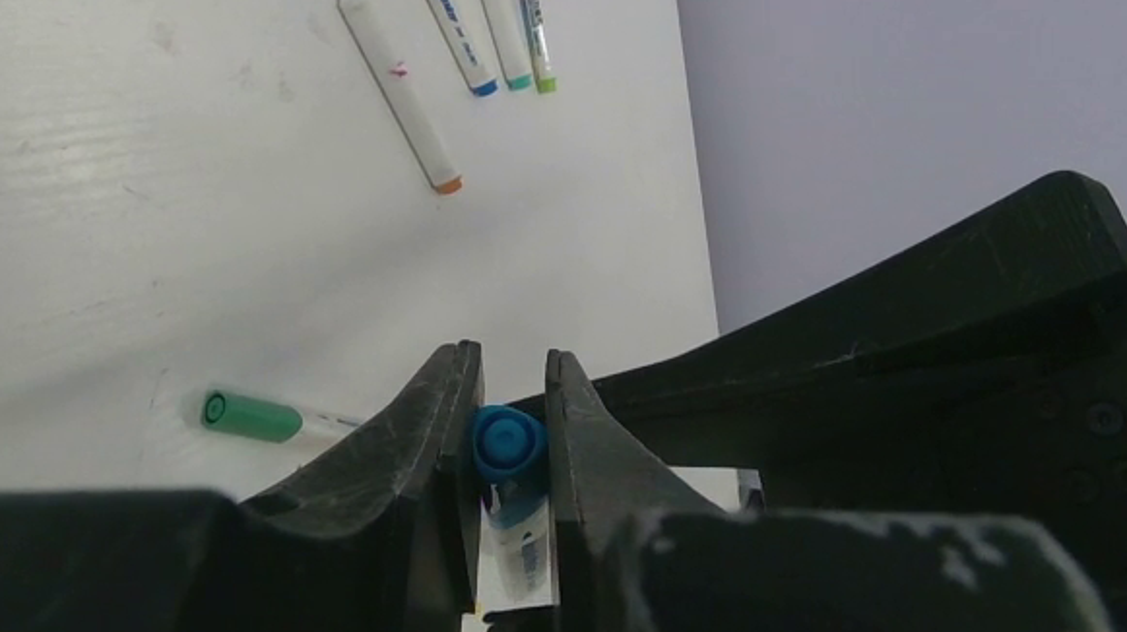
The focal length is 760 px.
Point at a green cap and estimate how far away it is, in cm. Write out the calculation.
Position in the image: (227, 413)
Edges: (204, 408), (299, 428)
Apparent size = √((299 - 204)² + (428 - 408)²) = 97 px
True size ≈ 3.2 cm
Distance from the camera = focal length × true size / apparent size = 760 × 3.2 / 97 = 25.1 cm
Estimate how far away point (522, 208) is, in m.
0.405
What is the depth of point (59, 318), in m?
0.195
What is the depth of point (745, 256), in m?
0.739
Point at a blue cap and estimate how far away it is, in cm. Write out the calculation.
Position in the image: (507, 439)
Edges: (509, 408), (509, 477)
Apparent size = 477 - 408 = 69 px
True size ≈ 1.1 cm
Distance from the camera = focal length × true size / apparent size = 760 × 1.1 / 69 = 12.1 cm
